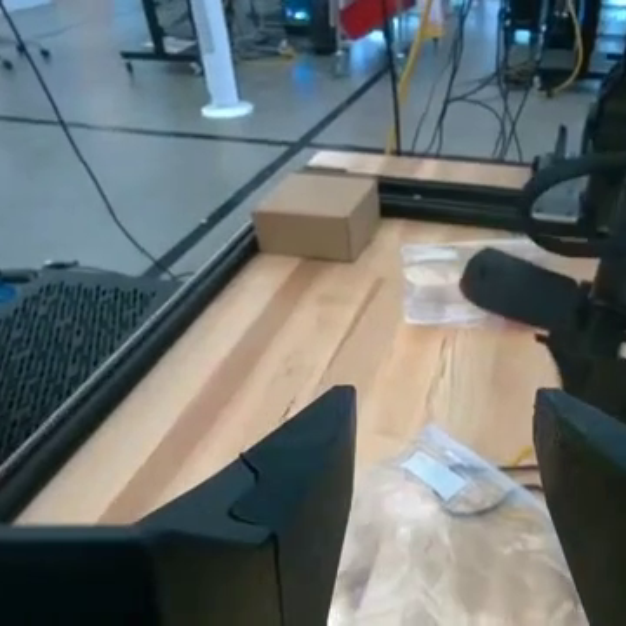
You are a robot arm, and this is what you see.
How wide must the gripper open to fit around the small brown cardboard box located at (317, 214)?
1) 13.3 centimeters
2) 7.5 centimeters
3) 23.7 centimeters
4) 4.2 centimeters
1
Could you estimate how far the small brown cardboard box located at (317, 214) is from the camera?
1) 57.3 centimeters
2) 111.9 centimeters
1
